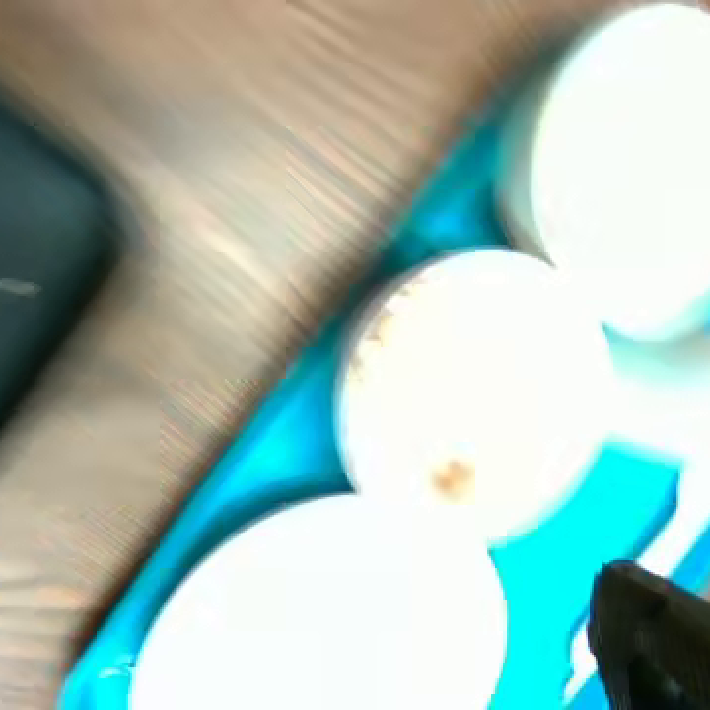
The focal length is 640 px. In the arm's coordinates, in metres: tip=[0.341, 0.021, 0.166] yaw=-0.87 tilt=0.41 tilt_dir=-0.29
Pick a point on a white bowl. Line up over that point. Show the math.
White bowl: pixel (336, 612)
Going straight down, the gripper lands at: (137, 341)
Gap right in the picture ~ 0.089 m
Gap up in the picture ~ -0.140 m
Picture right, in the arm's axes = (cos(yaw), sin(yaw)) = (cos(-0.87), sin(-0.87)) = (0.645, -0.764)
Picture up, in the arm's axes = (-sin(yaw), cos(yaw)) = (0.764, 0.645)
Move = gap right * picture right + gap up * picture up = 0.089 * (0.645, -0.764) + (-0.140) * (0.764, 0.645) = (-0.050, -0.158) m
Target = tip + move = (0.341, 0.021) + (-0.050, -0.158) = (0.291, -0.137) m
Length of the move = sqrt((-0.050)**2 + (-0.158)**2) = 0.166 m
Lined up to begin with (within 0.02 m)? 0.166 >= 0.02, so no
